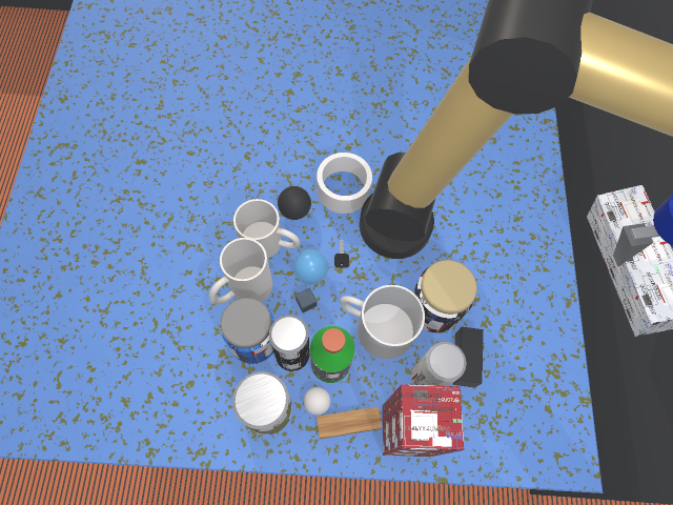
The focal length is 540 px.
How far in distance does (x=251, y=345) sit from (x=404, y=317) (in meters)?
0.261

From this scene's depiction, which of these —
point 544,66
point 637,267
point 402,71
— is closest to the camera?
point 544,66

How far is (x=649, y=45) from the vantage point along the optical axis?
0.480 m

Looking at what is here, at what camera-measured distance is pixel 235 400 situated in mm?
712

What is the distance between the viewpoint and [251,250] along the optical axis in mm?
833

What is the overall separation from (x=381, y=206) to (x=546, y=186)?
1.209 feet

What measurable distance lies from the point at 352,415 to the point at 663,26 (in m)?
0.849

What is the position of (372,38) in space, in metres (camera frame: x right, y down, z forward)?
(0.073, -0.432, 1.099)

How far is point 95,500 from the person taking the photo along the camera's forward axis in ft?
4.483

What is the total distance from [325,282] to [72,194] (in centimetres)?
46.6

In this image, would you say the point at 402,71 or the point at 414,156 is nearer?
the point at 414,156

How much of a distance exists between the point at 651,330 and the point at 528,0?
515 millimetres

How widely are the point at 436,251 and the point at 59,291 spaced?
62.0 centimetres

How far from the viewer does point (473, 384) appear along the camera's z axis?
81.4 centimetres

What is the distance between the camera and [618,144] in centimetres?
107.3

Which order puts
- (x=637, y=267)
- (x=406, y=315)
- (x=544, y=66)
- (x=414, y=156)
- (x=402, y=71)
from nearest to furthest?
(x=544, y=66) → (x=414, y=156) → (x=637, y=267) → (x=406, y=315) → (x=402, y=71)

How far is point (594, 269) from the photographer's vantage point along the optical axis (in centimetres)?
113.9

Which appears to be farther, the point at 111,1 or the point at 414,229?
the point at 111,1

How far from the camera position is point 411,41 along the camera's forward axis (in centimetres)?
109.9

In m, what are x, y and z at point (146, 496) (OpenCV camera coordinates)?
(-0.479, 0.615, 1.374)

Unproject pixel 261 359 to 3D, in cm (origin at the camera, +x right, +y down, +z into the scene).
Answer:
(-11.3, 16.1, 81.8)

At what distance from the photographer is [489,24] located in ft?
1.586

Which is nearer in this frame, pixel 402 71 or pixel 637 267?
pixel 637 267
